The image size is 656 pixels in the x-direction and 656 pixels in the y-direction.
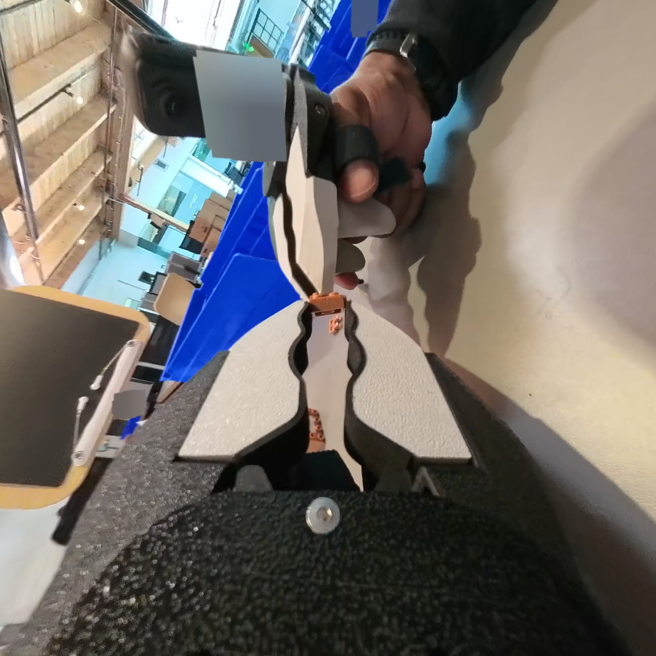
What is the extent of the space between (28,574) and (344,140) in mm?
7490

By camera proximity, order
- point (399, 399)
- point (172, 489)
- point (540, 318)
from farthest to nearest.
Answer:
point (540, 318) > point (399, 399) > point (172, 489)

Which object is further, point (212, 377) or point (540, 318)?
point (540, 318)

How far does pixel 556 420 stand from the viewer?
0.107 meters

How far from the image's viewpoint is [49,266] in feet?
15.977

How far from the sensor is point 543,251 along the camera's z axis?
134 mm

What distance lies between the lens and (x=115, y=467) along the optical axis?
0.060m

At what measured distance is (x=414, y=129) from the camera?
191 millimetres

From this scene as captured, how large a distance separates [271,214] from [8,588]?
295.73 inches

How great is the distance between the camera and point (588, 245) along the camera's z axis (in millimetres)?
120

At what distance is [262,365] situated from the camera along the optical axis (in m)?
0.088

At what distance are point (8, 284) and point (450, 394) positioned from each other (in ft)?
17.649

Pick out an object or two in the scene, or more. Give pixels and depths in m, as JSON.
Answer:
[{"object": "orange brick", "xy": [327, 302], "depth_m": 0.131}]

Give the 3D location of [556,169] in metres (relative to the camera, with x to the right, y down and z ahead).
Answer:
(0.119, -0.083, 0.144)

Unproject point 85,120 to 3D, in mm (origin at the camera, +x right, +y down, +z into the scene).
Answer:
(-4118, -3520, 4675)

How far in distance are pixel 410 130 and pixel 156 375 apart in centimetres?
247.5

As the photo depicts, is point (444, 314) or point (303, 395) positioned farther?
point (444, 314)

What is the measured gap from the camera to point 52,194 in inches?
190.55
